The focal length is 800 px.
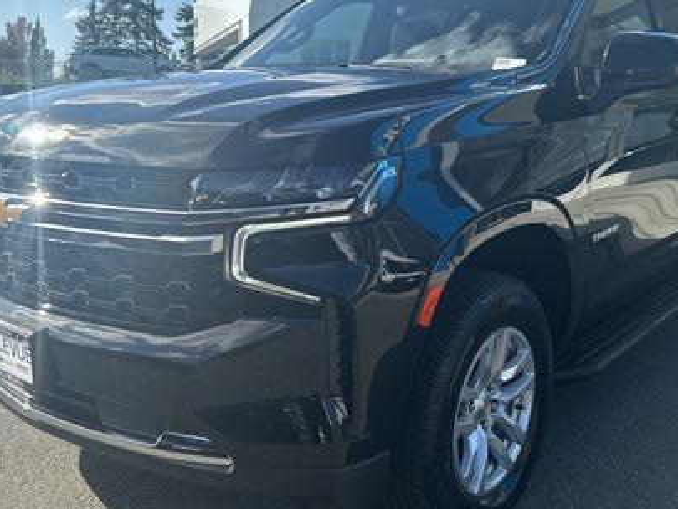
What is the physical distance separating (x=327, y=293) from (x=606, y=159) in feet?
5.27

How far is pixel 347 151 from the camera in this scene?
2.03 m

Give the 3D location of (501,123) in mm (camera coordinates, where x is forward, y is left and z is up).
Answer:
(2479, -508, 412)

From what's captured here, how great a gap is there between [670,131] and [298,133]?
2302mm

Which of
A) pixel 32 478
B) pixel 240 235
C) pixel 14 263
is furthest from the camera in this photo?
pixel 32 478

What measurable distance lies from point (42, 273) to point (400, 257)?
107cm

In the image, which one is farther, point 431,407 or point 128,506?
point 128,506

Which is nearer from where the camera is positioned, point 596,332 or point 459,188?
point 459,188

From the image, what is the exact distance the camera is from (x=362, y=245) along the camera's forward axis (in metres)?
1.99

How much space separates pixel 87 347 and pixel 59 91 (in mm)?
1081

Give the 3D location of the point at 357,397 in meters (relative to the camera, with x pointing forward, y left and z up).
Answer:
(2.06, -0.05, -0.37)

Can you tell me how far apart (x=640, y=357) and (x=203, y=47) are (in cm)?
3832

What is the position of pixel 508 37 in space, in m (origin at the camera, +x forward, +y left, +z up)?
(3.10, -0.67, 0.85)

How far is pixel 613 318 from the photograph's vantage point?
3564mm

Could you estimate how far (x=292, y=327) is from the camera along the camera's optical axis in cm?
199

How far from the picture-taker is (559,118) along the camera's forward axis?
277 centimetres

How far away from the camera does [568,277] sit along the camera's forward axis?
2.91 m

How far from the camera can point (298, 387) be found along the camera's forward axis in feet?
6.67

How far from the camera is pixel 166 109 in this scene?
89.8 inches

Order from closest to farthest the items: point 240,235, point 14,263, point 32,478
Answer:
point 240,235 → point 14,263 → point 32,478

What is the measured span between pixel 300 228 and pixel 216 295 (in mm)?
281

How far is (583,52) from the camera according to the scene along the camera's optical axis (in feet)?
10.00

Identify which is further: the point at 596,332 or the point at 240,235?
the point at 596,332
